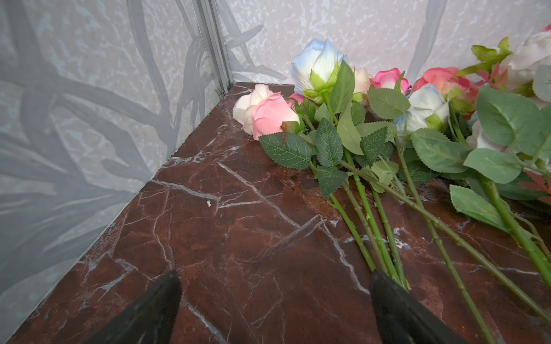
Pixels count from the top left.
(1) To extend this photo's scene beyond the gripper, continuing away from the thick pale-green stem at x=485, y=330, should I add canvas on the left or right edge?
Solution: left
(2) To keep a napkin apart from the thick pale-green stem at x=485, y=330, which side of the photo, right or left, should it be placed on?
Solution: left
